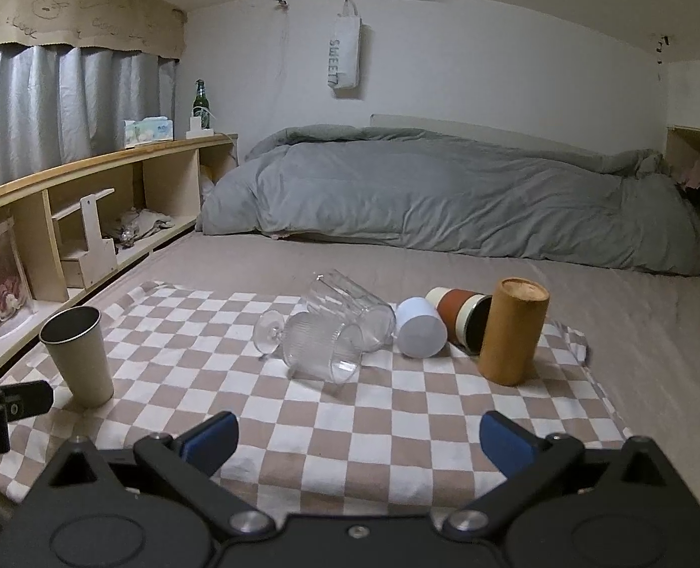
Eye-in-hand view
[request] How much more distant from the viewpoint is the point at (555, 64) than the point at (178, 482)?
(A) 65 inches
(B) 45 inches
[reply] B
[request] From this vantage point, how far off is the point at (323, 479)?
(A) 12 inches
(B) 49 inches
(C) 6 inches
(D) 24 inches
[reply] A
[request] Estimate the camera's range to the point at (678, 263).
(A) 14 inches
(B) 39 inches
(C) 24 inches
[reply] B
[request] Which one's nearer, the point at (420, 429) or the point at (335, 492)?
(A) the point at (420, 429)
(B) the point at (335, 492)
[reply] B
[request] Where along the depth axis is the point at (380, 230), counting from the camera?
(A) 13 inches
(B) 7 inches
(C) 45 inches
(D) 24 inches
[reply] C
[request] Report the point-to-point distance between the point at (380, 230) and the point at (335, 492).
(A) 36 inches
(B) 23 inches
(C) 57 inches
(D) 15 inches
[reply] A
